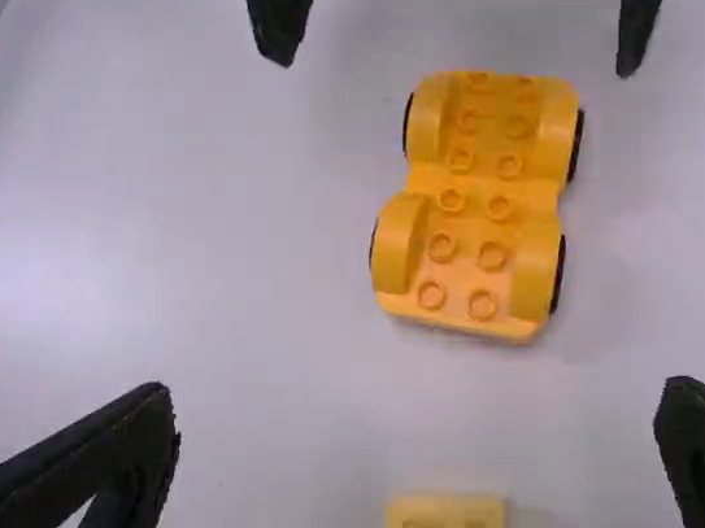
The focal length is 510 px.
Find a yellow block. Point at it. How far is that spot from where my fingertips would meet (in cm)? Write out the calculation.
Where the fingertips would meet: pixel (418, 409), depth ≈ 9.5 cm
Yellow block: pixel (469, 243), depth ≈ 15.9 cm
Forward = object depth - fingertip depth = 15.9 - 9.5 = 6.4 cm
Right of the fingertips ≈ 1.6 cm
Down from the fingertips ≈ -2.8 cm
Distance = sqrt(forward^2 + right^2 + down^2) = sqrt(6.4^2 + 1.6^2 + (-2.8)^2) = 7.2 cm
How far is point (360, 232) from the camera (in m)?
0.192
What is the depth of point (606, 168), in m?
0.187
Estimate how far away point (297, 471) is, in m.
0.161
